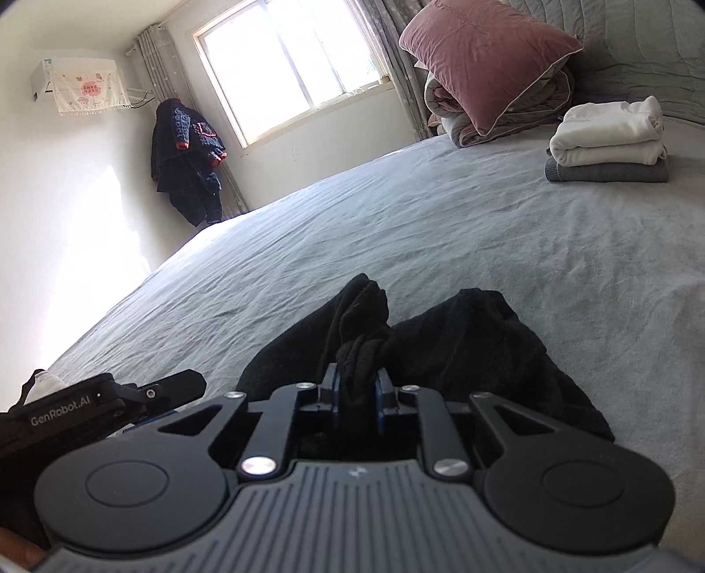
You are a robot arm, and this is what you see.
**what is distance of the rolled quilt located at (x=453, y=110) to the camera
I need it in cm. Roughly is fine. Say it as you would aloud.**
ninety-one centimetres

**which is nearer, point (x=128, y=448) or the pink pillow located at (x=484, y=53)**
point (x=128, y=448)

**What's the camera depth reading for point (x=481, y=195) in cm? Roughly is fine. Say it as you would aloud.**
forty-six centimetres

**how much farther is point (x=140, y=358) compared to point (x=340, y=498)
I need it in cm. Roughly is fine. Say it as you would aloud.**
forty-one centimetres

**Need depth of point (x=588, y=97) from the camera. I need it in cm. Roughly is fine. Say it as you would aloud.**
seventy centimetres

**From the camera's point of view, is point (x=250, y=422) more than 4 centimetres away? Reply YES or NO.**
YES

